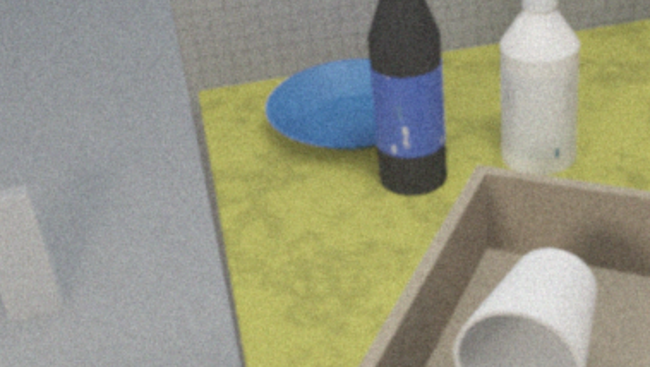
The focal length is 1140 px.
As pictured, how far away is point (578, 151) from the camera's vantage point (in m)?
1.01

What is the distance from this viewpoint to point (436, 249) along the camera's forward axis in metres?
0.79

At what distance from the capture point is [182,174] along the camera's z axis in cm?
276.3

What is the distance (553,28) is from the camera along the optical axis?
3.049ft

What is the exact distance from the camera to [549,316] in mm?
679
